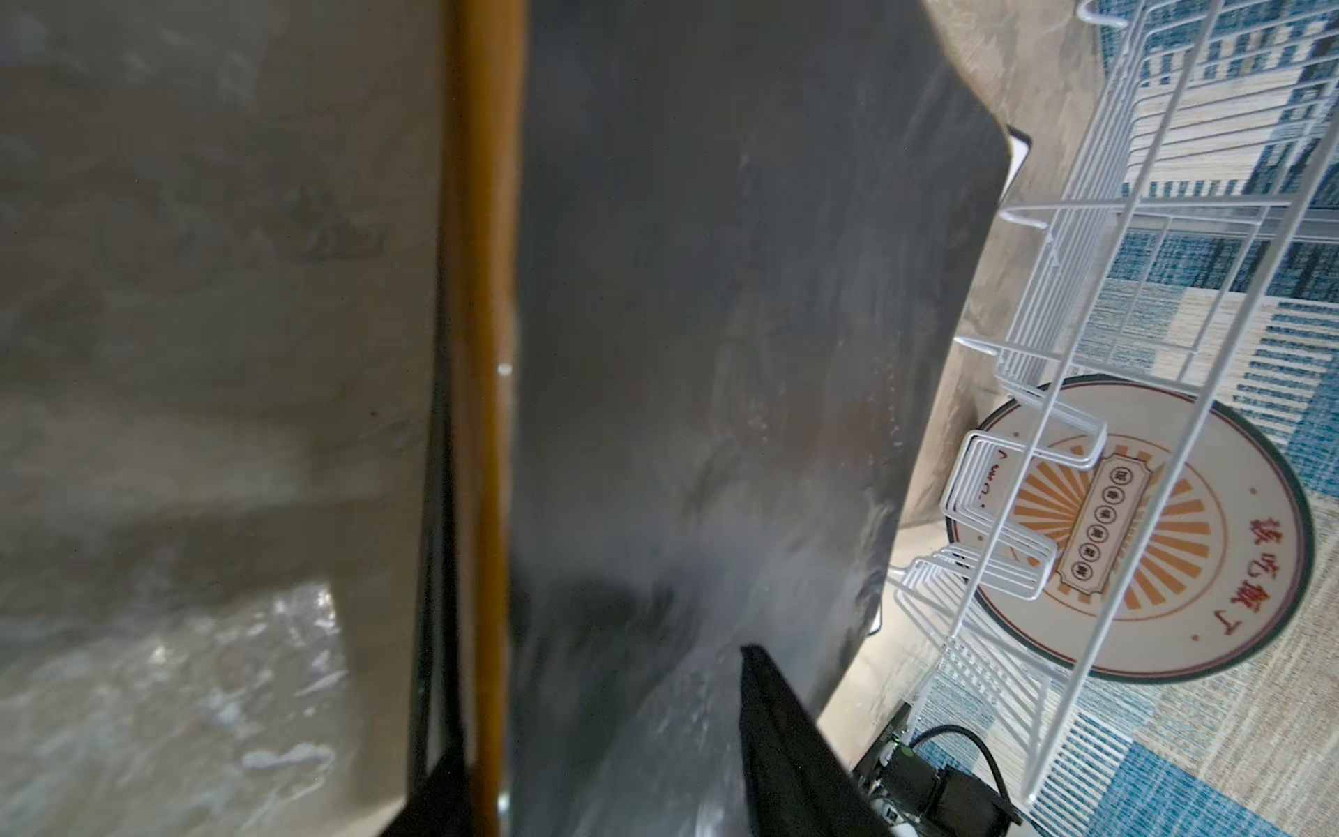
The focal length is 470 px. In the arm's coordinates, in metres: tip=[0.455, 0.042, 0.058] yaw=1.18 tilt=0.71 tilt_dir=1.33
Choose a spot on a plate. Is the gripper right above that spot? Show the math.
Plate: pixel (1178, 600)
Spot straight below the gripper: (533, 561)
Error right in the picture ≈ 0.365 m
Error up in the picture ≈ -0.132 m
Picture right, in the arm's axes = (cos(yaw), sin(yaw)) = (cos(1.18), sin(1.18)) = (0.381, 0.925)
Picture up, in the arm's axes = (-sin(yaw), cos(yaw)) = (-0.925, 0.381)
Move = error right × picture right + error up × picture up = 0.365 × (0.381, 0.925) + (-0.132) × (-0.925, 0.381) = (0.261, 0.287) m
New position = tip + move = (0.455, 0.042) + (0.261, 0.287) = (0.716, 0.329) m
Distance to move = √(0.261² + 0.287²) = 0.388 m
Lined up (within 0.02 m)? 0.388 ≥ 0.02, so no
